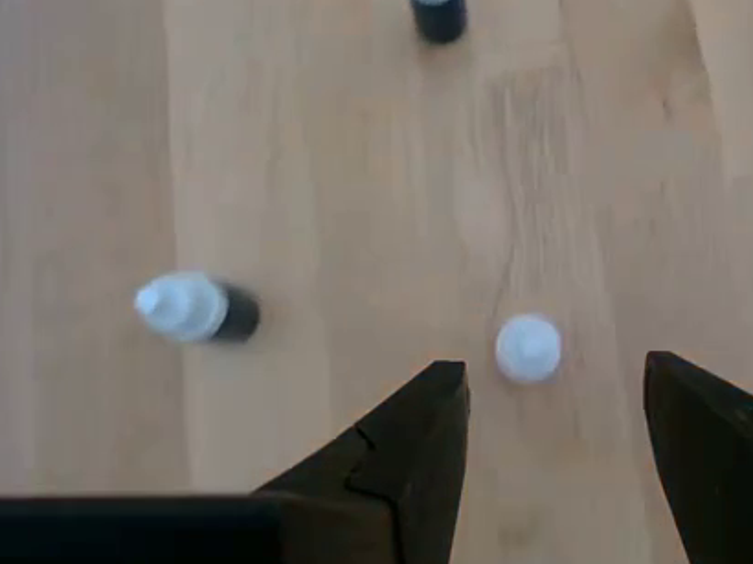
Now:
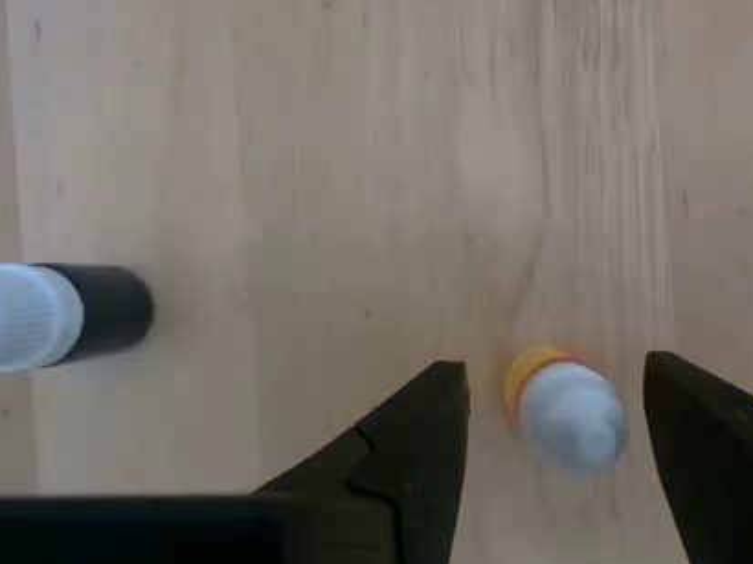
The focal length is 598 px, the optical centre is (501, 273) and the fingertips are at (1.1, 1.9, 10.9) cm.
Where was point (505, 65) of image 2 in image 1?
[482, 142]
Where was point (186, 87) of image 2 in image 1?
[279, 169]
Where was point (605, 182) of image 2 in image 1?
[553, 211]
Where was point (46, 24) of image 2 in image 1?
[194, 135]
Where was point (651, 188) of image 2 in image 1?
[585, 211]
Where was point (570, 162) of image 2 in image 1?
[529, 200]
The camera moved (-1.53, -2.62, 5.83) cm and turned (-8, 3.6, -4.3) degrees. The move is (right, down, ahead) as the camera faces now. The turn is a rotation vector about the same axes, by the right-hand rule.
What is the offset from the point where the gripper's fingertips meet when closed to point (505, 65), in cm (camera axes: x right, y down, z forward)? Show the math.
Match in image 1: (482, 142)
Lens distortion: small
With the camera's turn undone = (482, 142) rotated by (8, -3.6, 4.3) degrees = (456, 48)
Shift in x = 456 - 505 = -49 px
Pixels from centre = 456 - 501 = -45 px
Depth = (focal length * move right - pixels from centre * move ahead) / shift = (598 * (-1.53) - (-45) * 5.83) / (-49) = (-914.94 - (-262.35)) / (-49) = -652.59 / (-49) = 13.3 cm
Right of the camera = (x - centre x) * depth / focal length = (505 - 501) * 13.3 / 598 = 0.1 cm
Down from the camera = (y - centre y) * depth / focal length = (65 - 273) * 13.3 / 598 = -4.6 cm
Offset = (right, down, depth) - fingertips = (0.1, -4.6, 13.3) - (1.1, 1.9, 10.9) = (-1.0, -6.5, 2.4) cm
Between the fingers? no
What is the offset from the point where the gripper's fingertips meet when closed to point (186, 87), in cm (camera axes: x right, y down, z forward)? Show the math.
Match in image 1: (279, 169)
Lens distortion: small
With the camera's turn undone = (279, 169) rotated by (8, -3.6, 4.3) degrees = (238, 57)
Shift in x = 238 - 186 = 52 px
Pixels from centre = 238 - 501 = -263 px
Depth = (focal length * move right - pixels from centre * move ahead) / shift = (598 * (-1.53) - (-263) * 5.83) / 52 = (-914.94 - (-1533.29)) / 52 = 618.35 / 52 = 11.9 cm
Right of the camera = (x - centre x) * depth / focal length = (186 - 501) * 11.9 / 598 = -6.3 cm
Down from the camera = (y - centre y) * depth / focal length = (87 - 273) * 11.9 / 598 = -3.7 cm
Offset = (right, down, depth) - fingertips = (-6.3, -3.7, 11.9) - (1.1, 1.9, 10.9) = (-7.4, -5.6, 1.0) cm
Between the fingers? no
